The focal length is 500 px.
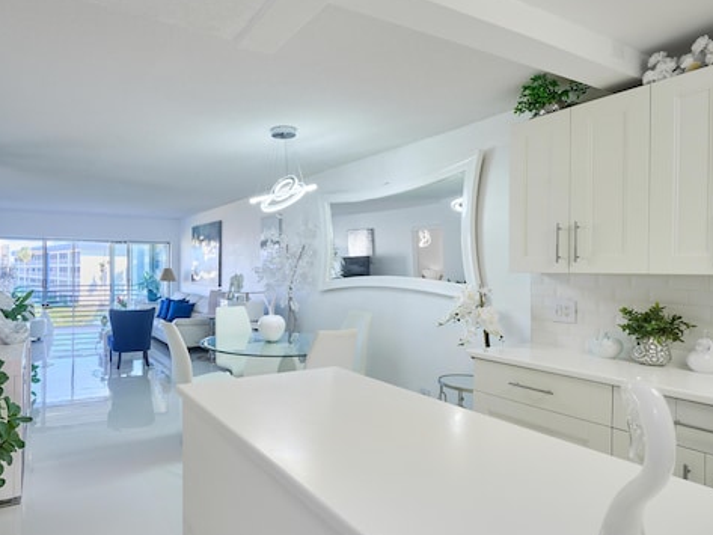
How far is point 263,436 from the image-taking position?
138 centimetres

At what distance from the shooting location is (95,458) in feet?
11.0

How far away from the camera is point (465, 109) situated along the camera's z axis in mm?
3433

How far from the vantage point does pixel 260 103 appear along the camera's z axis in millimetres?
3261

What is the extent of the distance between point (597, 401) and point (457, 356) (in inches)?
61.9

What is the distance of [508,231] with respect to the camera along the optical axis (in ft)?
10.9

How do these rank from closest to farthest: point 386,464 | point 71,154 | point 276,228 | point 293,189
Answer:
point 386,464, point 293,189, point 71,154, point 276,228

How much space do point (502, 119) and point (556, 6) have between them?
4.49ft

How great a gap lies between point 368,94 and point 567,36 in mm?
1210

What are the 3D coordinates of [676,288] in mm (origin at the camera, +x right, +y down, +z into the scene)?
(1594, 106, 2616)

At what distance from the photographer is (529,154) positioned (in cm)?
297

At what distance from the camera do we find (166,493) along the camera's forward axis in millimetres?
2907

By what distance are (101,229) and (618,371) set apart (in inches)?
402

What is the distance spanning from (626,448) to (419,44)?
2.05m

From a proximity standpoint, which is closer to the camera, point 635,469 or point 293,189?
point 635,469

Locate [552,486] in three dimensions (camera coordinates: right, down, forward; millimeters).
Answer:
(415, 467, 1096)

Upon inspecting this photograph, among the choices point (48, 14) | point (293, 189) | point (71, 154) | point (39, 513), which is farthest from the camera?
point (71, 154)

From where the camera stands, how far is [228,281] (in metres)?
8.45

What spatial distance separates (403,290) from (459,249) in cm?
73

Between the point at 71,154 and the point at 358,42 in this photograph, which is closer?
the point at 358,42

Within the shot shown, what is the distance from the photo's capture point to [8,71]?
266 cm

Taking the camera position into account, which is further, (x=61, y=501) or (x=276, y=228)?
(x=276, y=228)

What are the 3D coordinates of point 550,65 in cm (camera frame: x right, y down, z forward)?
(91, -95, 242)
